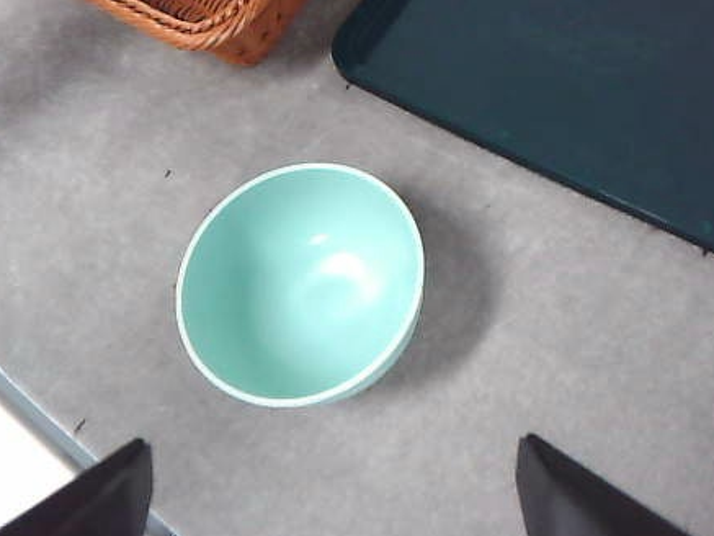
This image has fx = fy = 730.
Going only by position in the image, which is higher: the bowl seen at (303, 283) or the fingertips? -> The bowl seen at (303, 283) is higher in the image.
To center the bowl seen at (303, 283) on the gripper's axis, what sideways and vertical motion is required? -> Go 1.6 cm to the left and 6.8 cm down.
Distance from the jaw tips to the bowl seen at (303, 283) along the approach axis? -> Around 25.8 cm to go.
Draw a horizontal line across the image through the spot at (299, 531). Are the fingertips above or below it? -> The fingertips appear above the spot at (299, 531) in the image.
